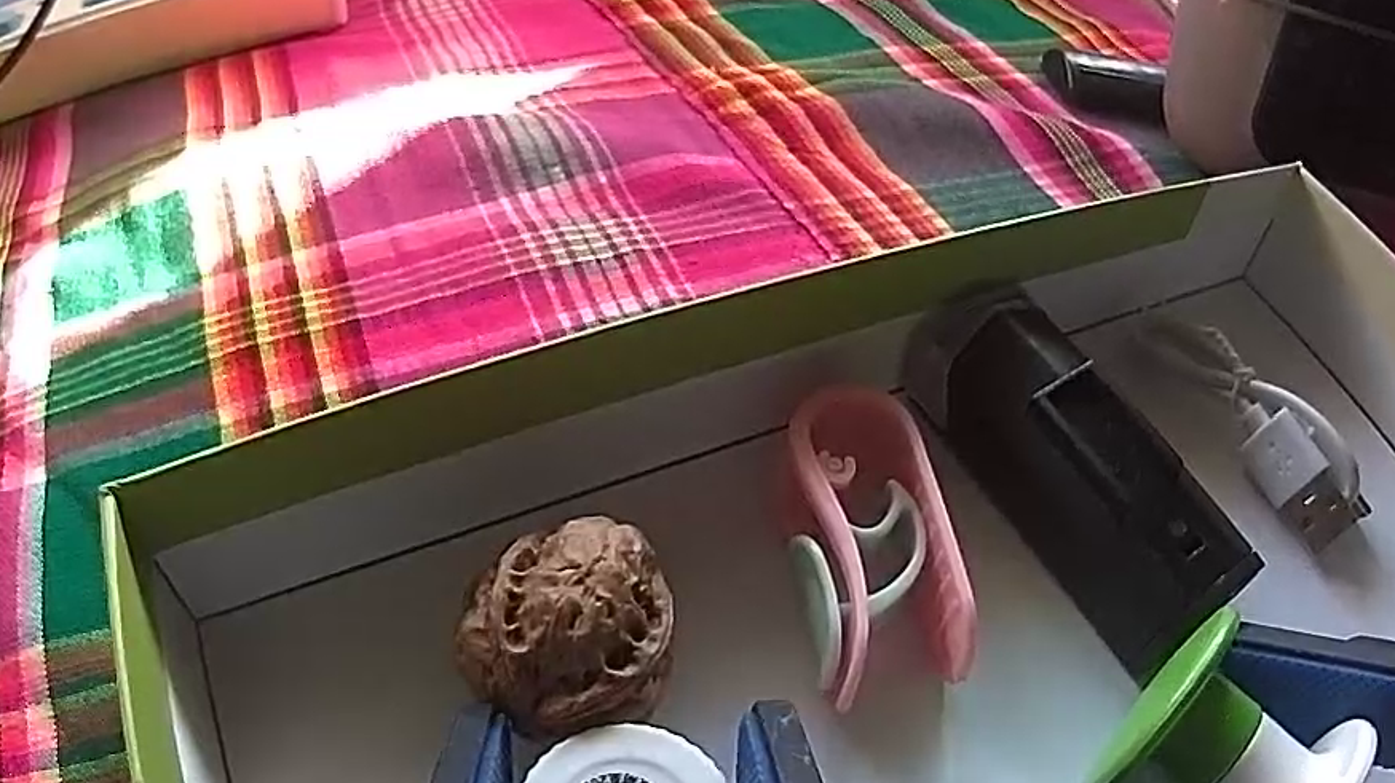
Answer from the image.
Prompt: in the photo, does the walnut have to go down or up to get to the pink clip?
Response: Up.

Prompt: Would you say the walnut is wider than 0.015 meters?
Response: Yep.

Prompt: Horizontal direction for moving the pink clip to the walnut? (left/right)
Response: Left.

